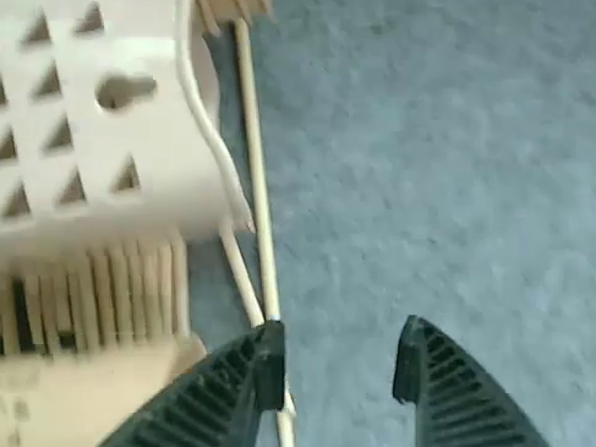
Q1. Compute the depth of pixel <484, 203> in camera coordinates. Report lengths in millimeters.
A1. About 263 millimeters

Q2. Please identify which of pixel <436, 262> and pixel <14, 410> is nearest the camera.
A2. Pixel <14, 410>

Q3. Along the viewing direction, how far away is pixel <413, 143>? Report lengths in millimeters.
A3. About 265 millimeters

